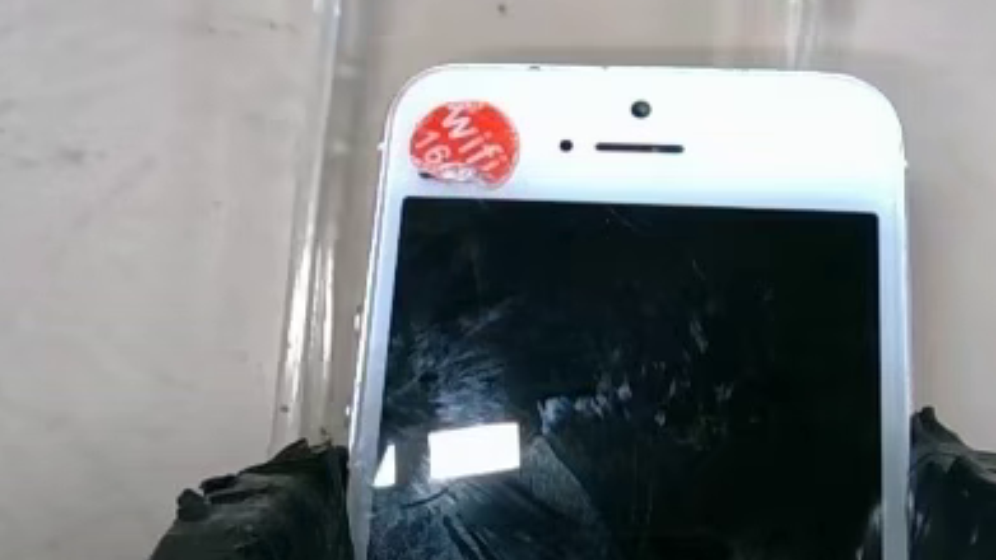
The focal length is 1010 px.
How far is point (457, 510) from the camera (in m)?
0.096
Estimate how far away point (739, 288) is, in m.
0.100
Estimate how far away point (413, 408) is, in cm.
9.8
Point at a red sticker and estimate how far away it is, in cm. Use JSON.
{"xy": [464, 141], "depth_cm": 10.3}
